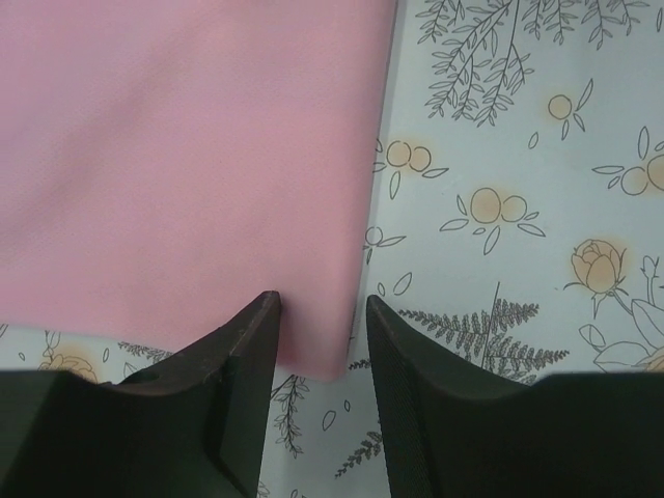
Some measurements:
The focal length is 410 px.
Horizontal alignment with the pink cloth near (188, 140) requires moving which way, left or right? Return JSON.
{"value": "left"}
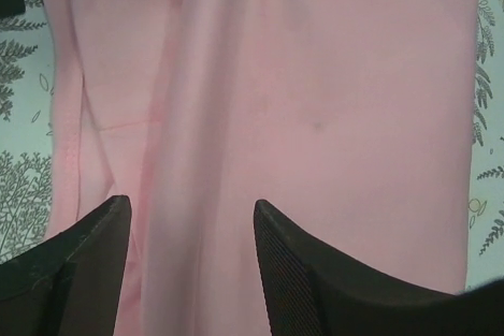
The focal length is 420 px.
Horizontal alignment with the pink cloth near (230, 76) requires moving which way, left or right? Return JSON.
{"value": "right"}
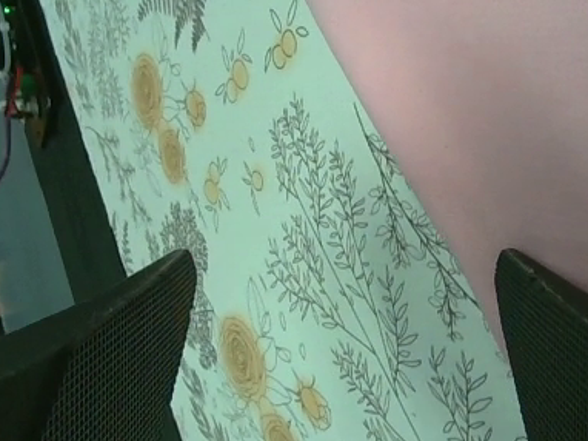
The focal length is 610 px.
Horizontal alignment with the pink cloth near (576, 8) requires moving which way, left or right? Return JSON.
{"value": "right"}
